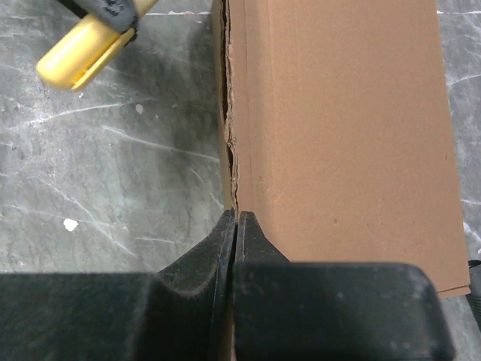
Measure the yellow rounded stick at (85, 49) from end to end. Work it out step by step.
Physical size ≈ 3.6 cm
Edges: (50, 85), (108, 27)
Apparent size = √((108 − 50)² + (85 − 27)²) = 82 px
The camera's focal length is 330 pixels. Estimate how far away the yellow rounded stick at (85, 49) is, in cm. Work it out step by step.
Distance from the camera = focal length × physical size ÷ apparent size = 330 × 3.6 ÷ 82 = 14.5 cm
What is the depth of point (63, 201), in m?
0.252
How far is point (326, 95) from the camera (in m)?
0.229
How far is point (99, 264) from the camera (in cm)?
25.3
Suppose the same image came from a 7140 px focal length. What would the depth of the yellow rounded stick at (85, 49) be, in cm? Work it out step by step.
Distance from the camera = focal length × physical size ÷ apparent size = 7140 × 3.6 ÷ 82 = 313.5 cm
